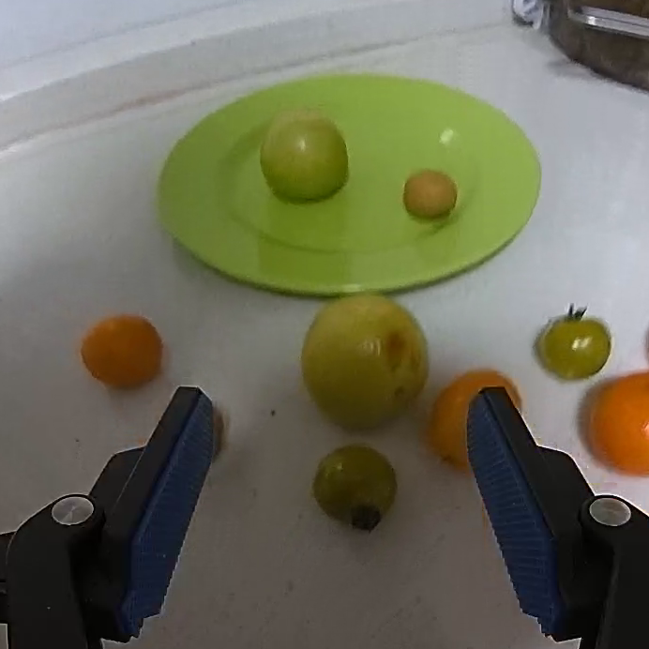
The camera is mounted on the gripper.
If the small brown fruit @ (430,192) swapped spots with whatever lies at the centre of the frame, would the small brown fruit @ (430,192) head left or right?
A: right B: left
B

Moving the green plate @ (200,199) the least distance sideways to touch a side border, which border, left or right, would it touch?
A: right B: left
B

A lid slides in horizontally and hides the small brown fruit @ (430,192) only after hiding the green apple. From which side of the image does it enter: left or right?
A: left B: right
A

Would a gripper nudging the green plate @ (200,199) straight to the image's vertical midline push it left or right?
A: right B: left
A

